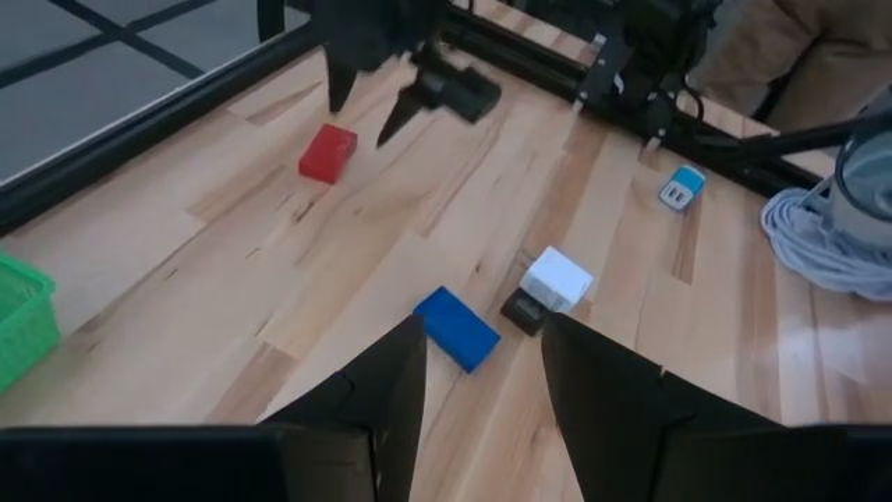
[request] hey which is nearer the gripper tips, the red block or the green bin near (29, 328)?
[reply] The green bin
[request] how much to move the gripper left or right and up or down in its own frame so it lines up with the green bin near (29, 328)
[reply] 9.7 inches left / 2.7 inches down
